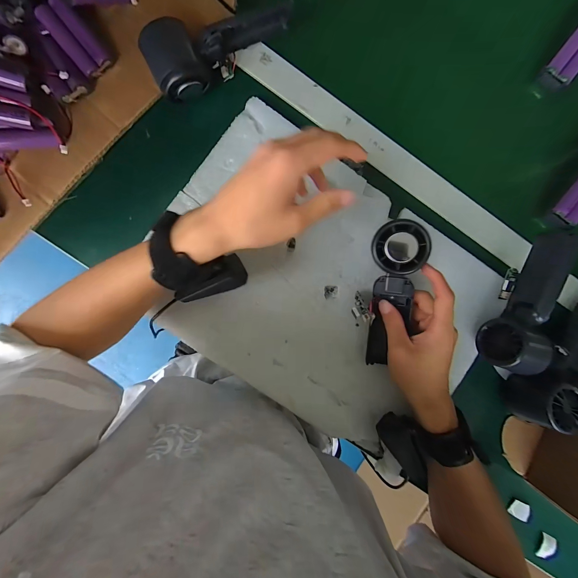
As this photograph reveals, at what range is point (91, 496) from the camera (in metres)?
0.172

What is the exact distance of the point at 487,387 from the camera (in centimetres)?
37.1

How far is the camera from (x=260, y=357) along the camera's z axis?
12.79 inches

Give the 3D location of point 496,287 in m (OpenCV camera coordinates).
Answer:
(0.247, -0.004, 0.325)

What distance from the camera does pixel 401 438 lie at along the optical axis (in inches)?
12.05

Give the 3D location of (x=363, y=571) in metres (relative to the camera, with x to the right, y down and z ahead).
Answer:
(0.053, 0.199, 0.204)

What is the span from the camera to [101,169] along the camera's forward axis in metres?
0.314

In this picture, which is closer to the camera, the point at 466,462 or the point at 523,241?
the point at 466,462

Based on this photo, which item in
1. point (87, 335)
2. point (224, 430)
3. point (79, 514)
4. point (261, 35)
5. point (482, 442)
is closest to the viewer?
point (79, 514)

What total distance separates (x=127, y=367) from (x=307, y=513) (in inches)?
42.14

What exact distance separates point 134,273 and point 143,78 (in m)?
0.238

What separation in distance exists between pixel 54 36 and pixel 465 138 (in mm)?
506

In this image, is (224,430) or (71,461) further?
(224,430)

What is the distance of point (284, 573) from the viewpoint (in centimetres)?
18.3

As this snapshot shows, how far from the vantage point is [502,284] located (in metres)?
0.323

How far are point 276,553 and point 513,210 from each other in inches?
19.41

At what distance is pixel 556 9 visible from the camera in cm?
32.9

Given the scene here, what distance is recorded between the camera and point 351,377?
33.1 cm

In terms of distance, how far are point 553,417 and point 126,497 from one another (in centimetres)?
40.5

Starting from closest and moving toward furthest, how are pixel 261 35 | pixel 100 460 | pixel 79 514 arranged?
pixel 79 514 < pixel 100 460 < pixel 261 35

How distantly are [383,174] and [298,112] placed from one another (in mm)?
129

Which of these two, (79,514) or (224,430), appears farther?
(224,430)

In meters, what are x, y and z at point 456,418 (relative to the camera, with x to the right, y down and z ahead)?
(0.175, 0.134, 0.292)
